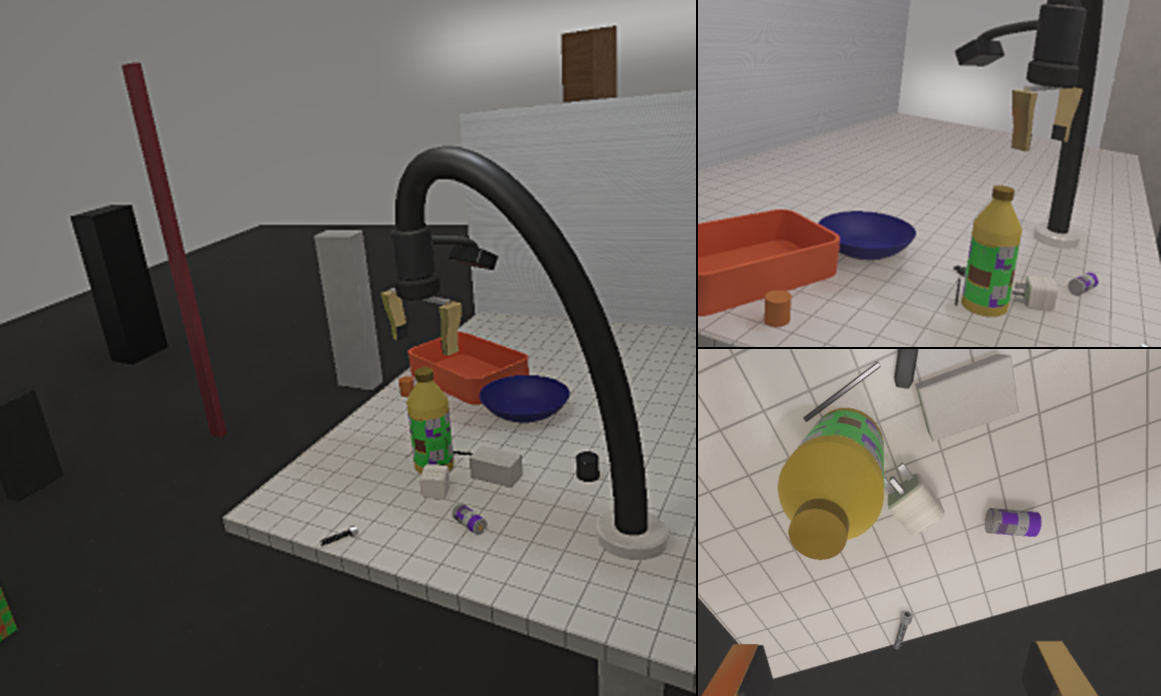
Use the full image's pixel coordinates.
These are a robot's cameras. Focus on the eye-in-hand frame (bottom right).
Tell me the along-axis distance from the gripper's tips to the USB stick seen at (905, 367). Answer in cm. 23
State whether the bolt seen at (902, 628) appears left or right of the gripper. right
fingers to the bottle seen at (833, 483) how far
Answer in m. 0.10
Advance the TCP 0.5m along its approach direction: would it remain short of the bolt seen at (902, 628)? No
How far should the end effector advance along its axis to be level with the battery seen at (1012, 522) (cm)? 22
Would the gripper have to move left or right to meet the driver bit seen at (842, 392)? left
